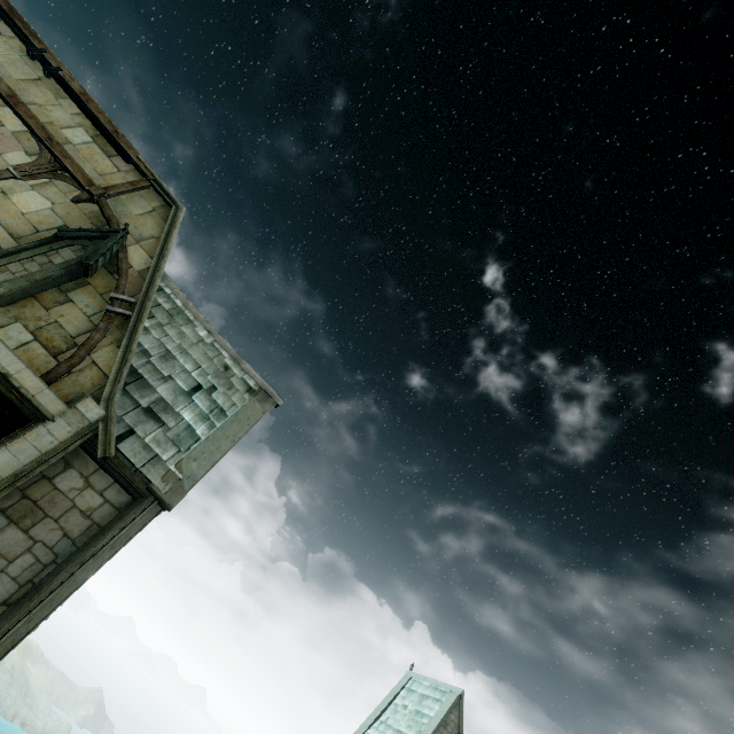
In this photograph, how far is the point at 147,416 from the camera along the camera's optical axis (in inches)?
371

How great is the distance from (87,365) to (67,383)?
58 cm

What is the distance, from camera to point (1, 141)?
9172 mm

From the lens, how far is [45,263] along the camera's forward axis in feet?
27.7

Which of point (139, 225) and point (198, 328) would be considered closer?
point (139, 225)

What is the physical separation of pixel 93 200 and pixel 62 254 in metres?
2.15

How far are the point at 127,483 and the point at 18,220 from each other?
22.3ft

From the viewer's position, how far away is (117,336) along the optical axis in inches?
360

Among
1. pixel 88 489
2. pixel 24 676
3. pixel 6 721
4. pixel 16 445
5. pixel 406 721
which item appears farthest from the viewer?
pixel 24 676

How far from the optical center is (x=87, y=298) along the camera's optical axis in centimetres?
905

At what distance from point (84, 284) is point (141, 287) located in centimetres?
124

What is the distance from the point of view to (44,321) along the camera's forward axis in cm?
835

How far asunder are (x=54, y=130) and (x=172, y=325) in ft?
19.4

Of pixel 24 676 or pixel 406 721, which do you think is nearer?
pixel 406 721

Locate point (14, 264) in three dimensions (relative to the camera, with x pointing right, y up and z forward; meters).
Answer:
(-7.73, 2.25, 8.05)

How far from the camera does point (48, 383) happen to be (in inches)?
310

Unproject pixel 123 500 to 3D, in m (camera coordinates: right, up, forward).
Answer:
(-5.48, -3.00, 8.25)

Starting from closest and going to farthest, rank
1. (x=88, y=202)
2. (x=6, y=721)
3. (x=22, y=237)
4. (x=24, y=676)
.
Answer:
(x=22, y=237)
(x=88, y=202)
(x=6, y=721)
(x=24, y=676)

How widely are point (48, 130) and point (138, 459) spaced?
9.11m

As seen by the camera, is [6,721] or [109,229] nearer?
[109,229]

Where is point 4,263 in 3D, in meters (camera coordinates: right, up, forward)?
(-7.83, 2.24, 7.91)

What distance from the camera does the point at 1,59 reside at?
32.5 feet

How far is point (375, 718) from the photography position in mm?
25797
